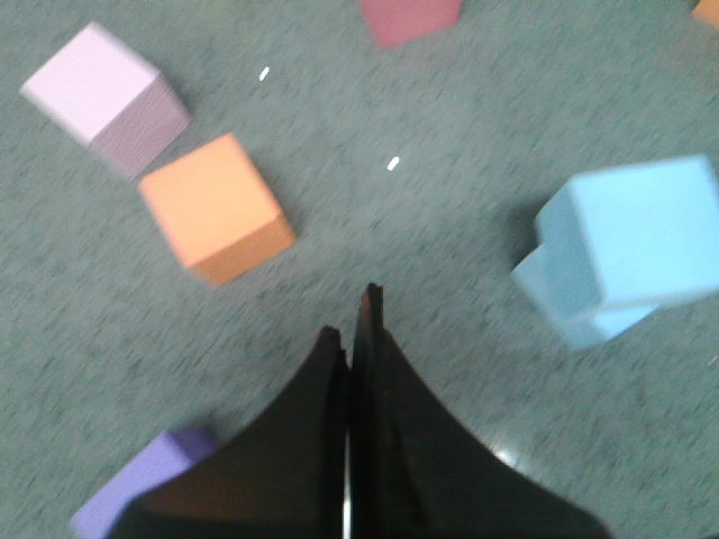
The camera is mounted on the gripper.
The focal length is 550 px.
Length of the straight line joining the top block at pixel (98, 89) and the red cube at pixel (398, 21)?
about 20.0 centimetres
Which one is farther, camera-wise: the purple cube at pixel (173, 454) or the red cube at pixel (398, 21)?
the red cube
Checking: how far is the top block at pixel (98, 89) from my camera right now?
about 33.5 centimetres
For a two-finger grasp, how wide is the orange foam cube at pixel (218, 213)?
about 6.2 centimetres
